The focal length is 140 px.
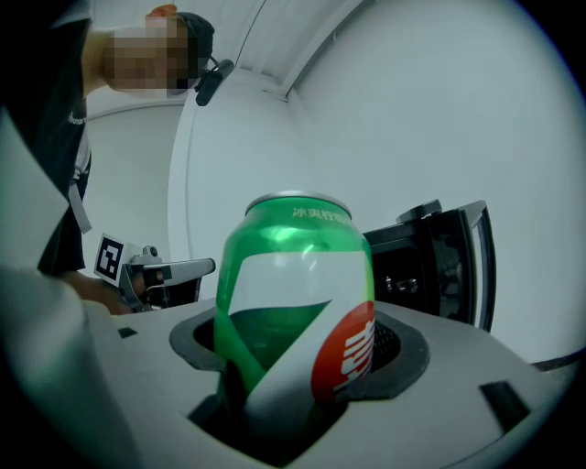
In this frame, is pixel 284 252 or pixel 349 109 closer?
pixel 284 252

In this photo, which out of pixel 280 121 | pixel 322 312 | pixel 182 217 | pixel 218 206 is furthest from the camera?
pixel 280 121

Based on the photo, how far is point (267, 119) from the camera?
1.026m

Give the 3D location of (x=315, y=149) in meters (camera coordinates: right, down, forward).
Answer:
(0.190, -0.714, 1.099)

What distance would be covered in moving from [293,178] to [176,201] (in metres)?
0.776

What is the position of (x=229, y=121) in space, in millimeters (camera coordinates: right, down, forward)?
(-489, -837, 829)

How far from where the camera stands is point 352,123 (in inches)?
31.21

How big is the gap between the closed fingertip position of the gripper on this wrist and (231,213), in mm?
716

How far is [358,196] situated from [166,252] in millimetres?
1275

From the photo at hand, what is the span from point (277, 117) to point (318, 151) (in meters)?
0.537

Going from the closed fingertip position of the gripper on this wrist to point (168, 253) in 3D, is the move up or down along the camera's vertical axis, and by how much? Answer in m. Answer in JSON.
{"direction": "down", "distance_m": 0.077}

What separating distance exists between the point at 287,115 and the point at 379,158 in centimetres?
104.8

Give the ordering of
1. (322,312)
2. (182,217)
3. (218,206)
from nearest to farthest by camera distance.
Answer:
(322,312) → (182,217) → (218,206)

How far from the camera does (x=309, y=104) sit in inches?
41.10

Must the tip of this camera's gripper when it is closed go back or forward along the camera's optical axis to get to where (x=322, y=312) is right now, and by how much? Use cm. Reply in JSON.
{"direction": "back", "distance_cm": 5.4}

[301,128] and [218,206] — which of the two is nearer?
[218,206]

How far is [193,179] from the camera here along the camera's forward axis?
0.645 metres

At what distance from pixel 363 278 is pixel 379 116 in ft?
3.464

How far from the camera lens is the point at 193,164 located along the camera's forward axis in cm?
65.5

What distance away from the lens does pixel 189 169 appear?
2.086 feet

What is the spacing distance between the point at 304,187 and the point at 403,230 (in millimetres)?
930

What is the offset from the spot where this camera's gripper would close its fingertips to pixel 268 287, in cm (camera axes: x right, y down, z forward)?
(-0.3, -3.0, -5.3)

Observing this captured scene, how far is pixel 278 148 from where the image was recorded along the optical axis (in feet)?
3.287

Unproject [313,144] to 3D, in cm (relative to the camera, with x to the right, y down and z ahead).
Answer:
(17.7, -77.4, 110.2)

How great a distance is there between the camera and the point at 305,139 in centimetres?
116.0

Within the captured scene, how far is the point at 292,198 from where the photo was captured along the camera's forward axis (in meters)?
0.073

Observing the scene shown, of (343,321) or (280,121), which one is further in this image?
(280,121)
